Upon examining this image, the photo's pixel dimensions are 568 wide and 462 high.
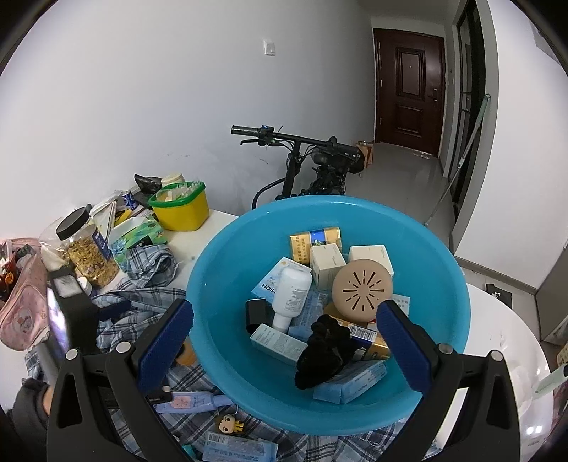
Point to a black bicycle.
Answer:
(305, 160)

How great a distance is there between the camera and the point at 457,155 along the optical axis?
1915 mm

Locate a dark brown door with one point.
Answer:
(408,92)

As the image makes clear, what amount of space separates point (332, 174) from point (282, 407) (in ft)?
4.20

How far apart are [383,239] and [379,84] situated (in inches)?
150.01

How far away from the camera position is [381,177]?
2333 millimetres

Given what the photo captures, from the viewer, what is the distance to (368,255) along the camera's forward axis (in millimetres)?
299

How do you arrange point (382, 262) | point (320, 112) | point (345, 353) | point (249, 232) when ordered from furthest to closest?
point (320, 112)
point (249, 232)
point (382, 262)
point (345, 353)

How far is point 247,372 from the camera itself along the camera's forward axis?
0.19m

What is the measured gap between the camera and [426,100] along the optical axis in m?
2.42

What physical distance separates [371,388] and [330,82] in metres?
2.06

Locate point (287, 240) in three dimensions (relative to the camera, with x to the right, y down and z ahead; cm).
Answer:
(0.7, 0.5, 37.1)

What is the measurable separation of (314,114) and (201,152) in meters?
1.07

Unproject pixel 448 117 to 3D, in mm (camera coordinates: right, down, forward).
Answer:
(2403, -1738, 2113)

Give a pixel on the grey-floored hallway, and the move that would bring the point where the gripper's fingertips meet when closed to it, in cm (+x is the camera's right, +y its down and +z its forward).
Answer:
(401, 171), offset (156.1, -91.1, 234.6)

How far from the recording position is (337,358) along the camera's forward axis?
0.588ft

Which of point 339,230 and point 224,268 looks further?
point 339,230

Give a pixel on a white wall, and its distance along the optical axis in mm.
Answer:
(142, 89), 498 mm

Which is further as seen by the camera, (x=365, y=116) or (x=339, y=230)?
(x=365, y=116)

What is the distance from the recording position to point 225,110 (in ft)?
2.78

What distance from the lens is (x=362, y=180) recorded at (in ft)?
7.50
